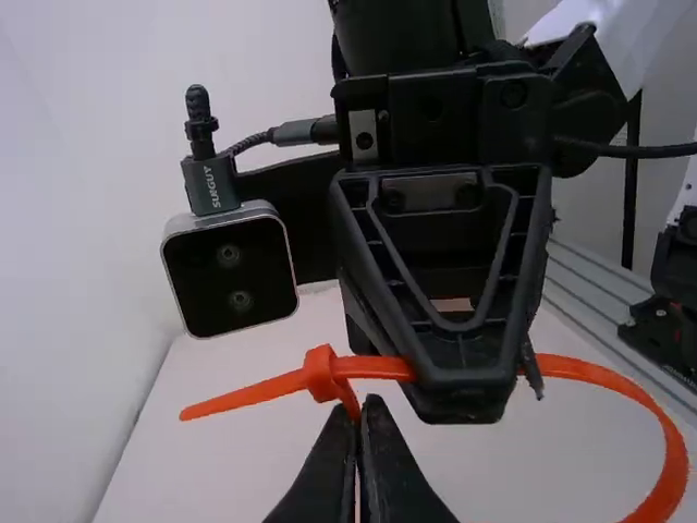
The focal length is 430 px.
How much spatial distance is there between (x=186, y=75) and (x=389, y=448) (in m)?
0.82

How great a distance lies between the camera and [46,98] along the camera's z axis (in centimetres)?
70.7

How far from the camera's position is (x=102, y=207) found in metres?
0.79

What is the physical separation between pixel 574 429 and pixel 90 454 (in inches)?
23.93

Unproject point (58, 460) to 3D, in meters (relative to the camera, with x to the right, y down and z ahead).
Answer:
(-0.364, 0.237, 0.512)

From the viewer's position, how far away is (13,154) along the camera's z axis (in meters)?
0.61

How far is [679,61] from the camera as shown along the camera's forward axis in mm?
725

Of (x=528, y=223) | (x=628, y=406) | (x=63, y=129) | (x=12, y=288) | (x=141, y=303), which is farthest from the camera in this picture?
(x=141, y=303)

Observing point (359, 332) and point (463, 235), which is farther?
point (359, 332)

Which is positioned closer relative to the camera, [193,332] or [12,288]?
[193,332]

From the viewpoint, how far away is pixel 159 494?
1.723 ft

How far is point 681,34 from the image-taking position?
0.71 meters

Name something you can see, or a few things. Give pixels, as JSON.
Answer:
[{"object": "cable tie", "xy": [327, 374]}]

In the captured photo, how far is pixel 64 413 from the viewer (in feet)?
1.80

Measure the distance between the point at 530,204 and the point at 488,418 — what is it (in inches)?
2.38

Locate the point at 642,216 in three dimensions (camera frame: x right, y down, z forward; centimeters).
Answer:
(55.6, -9.7, 82.4)

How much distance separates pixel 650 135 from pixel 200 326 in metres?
0.92

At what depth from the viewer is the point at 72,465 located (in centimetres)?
53.1
